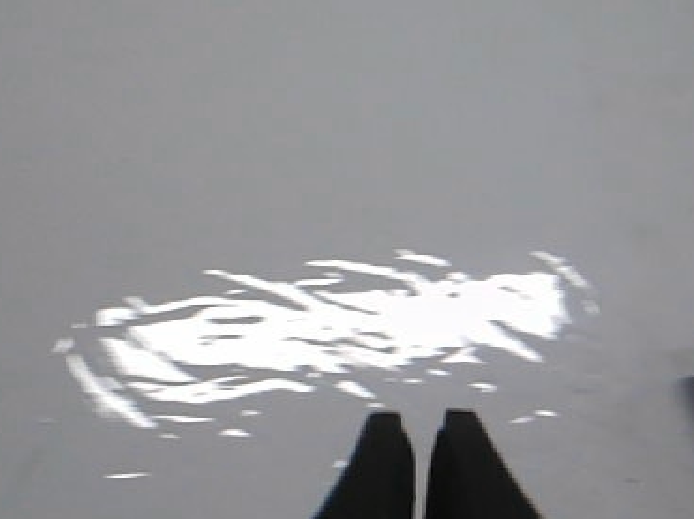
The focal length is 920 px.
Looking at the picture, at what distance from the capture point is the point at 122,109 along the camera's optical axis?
0.965ft

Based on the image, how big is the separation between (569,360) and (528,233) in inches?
1.82

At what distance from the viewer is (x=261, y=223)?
0.284 m

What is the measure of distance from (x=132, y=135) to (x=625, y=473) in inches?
7.04

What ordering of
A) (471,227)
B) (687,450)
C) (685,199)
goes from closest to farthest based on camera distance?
(687,450) < (471,227) < (685,199)

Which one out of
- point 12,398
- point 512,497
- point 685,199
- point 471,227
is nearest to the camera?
point 512,497

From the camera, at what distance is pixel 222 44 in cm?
31.6

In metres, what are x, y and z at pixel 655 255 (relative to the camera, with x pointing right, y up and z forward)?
(0.106, 0.001, 0.311)

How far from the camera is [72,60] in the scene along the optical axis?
11.79 inches

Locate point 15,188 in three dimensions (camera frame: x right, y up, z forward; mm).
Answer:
(-94, 21, 273)

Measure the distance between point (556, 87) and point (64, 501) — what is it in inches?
8.63

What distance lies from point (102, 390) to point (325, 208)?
86mm

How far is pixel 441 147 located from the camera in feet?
1.032

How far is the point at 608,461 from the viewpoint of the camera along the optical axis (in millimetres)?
266

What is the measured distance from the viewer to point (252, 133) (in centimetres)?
30.0

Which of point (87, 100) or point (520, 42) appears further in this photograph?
point (520, 42)

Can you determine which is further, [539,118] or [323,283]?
[539,118]

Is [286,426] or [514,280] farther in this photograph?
[514,280]

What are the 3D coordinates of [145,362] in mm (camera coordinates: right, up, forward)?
(-54, -27, 255)

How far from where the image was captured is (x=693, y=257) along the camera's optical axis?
315mm

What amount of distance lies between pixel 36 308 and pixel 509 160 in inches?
6.26

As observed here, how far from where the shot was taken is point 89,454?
9.48 inches

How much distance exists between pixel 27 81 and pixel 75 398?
0.105 m
